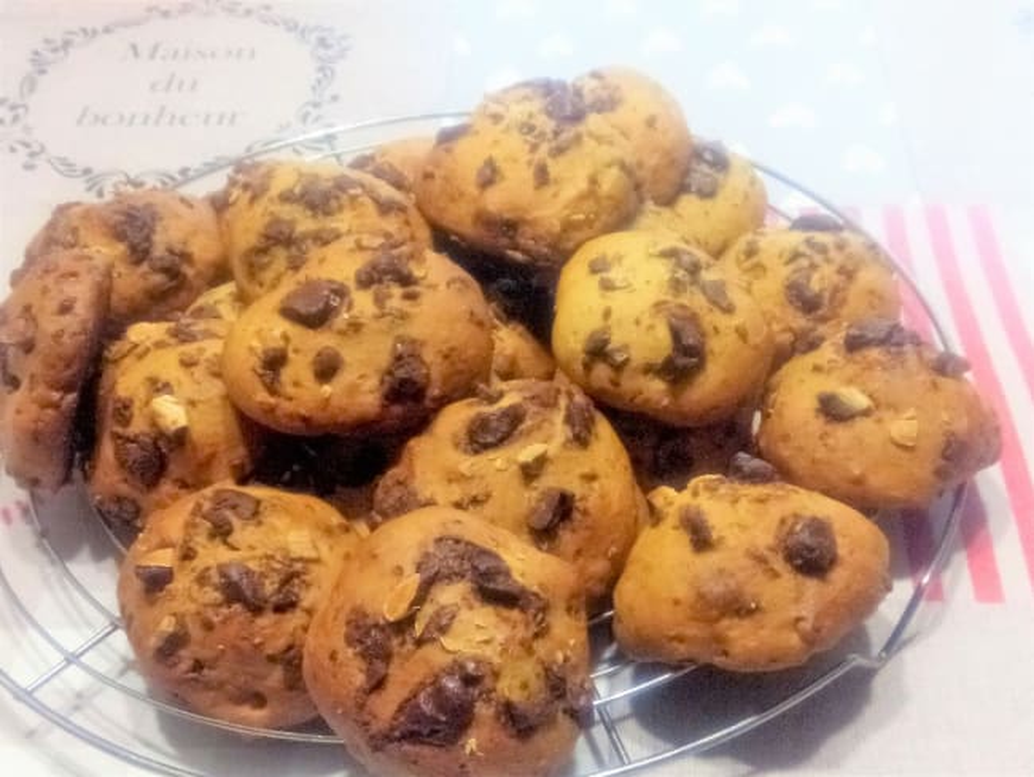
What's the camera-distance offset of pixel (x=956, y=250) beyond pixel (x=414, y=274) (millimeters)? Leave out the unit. 150
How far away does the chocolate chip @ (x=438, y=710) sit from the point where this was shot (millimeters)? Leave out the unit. 432
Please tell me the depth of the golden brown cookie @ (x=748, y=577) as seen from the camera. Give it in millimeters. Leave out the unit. 459
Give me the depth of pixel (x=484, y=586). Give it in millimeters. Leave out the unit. 442
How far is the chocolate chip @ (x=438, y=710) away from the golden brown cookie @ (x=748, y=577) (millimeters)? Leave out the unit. 87
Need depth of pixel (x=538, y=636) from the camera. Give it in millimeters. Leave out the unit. 445
